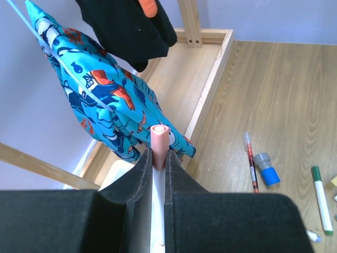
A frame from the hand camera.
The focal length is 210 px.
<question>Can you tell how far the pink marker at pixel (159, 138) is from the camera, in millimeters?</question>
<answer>133</answer>
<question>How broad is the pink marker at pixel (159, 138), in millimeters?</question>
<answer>12</answer>
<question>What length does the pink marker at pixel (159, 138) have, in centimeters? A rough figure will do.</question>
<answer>3</answer>
